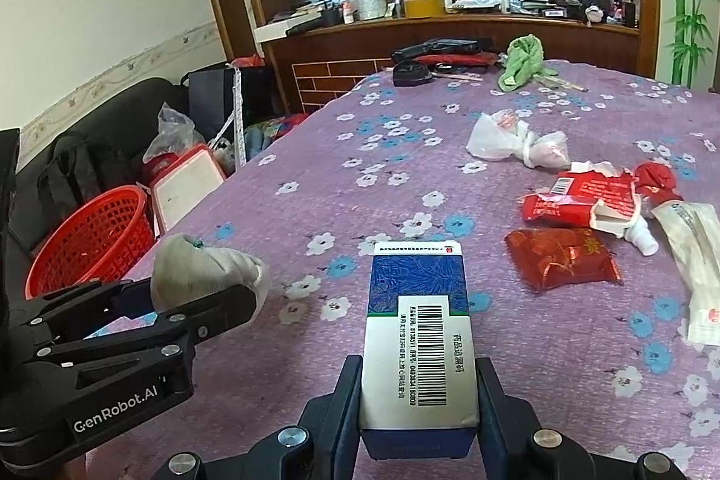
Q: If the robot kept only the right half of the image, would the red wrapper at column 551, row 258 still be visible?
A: Yes.
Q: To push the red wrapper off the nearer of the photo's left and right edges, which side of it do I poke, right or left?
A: Left.
